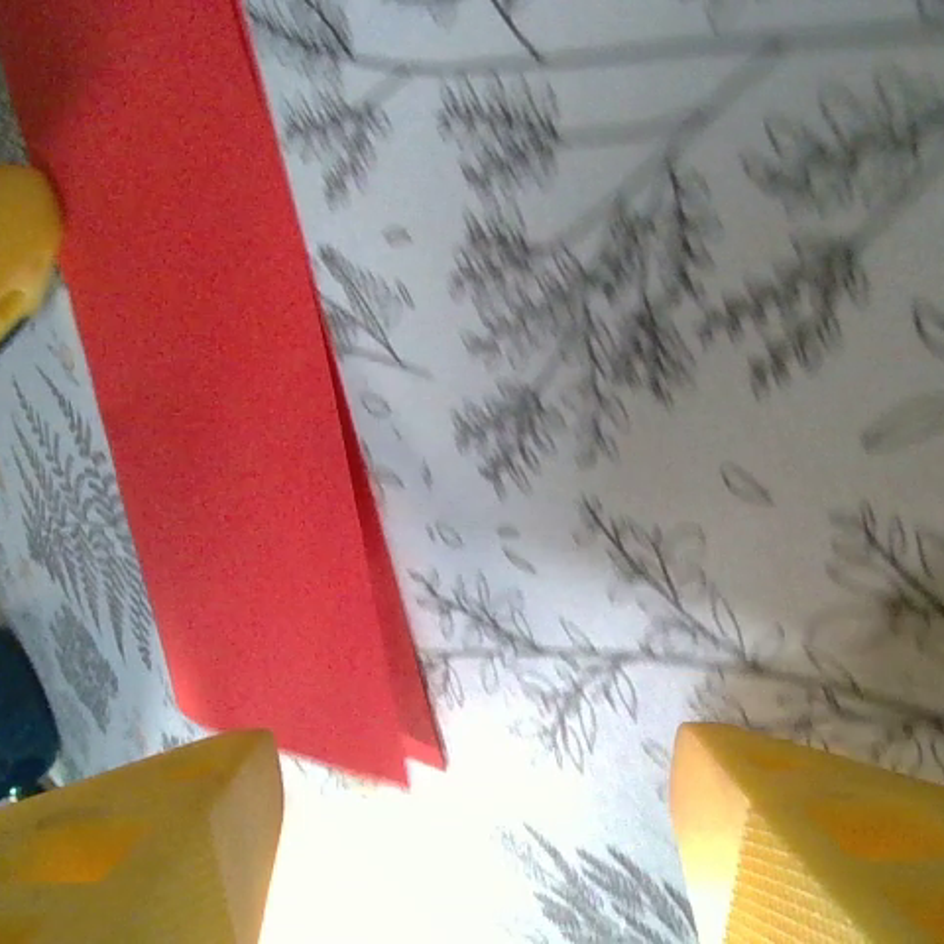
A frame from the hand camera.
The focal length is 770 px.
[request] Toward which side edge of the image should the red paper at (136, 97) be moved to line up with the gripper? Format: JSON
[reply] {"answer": "right"}
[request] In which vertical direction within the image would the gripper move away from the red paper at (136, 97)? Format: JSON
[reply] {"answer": "down"}
